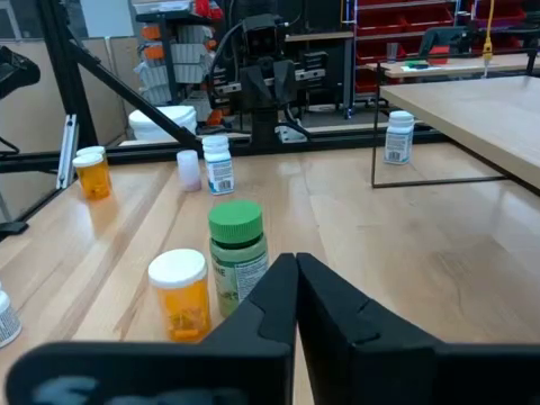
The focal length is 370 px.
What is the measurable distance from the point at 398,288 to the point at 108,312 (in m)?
0.273

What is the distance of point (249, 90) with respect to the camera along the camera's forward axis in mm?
524

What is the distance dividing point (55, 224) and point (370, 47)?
14.125 ft

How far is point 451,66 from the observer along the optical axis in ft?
7.520

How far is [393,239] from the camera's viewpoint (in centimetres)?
42.2

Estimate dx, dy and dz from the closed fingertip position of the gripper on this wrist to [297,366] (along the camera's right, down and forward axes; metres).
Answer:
(0.014, 0.103, 0.161)

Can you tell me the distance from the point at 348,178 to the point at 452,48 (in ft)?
8.930

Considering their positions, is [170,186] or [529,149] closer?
[529,149]

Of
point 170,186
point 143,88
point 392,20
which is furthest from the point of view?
point 392,20

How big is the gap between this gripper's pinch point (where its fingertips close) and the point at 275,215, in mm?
382

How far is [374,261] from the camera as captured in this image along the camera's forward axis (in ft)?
1.260

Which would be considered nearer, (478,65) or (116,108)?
(478,65)

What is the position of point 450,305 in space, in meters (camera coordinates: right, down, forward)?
(0.157, 0.090, 0.321)

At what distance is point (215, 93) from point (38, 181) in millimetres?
2444

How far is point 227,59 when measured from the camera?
529 millimetres

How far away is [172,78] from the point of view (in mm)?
2575

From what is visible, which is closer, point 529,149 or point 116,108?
point 529,149

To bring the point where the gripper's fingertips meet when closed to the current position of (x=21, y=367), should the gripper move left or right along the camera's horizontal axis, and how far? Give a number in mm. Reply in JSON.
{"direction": "left", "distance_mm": 31}

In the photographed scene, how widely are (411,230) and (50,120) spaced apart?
2.867 metres

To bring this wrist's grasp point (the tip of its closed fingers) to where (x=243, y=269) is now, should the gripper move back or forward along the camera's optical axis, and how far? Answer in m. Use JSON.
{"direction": "forward", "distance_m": 0.168}

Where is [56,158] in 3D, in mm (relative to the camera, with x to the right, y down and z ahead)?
(-445, -93, 739)

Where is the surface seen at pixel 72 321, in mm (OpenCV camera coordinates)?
(-181, 109, 324)

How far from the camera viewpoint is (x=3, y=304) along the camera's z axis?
0.298m

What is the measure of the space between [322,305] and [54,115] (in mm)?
3131

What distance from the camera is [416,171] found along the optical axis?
601 millimetres

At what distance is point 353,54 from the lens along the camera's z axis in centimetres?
411.2

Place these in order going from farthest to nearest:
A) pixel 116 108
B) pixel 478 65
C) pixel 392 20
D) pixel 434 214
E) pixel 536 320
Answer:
pixel 392 20 → pixel 116 108 → pixel 478 65 → pixel 434 214 → pixel 536 320
